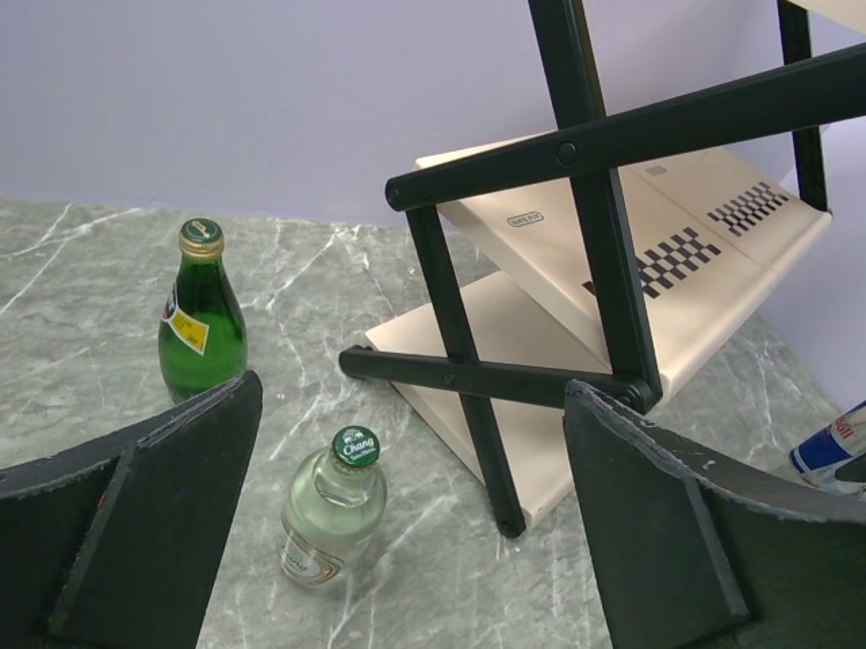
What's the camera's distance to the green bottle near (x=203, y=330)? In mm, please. about 390 millimetres
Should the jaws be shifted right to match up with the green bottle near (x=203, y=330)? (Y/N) N
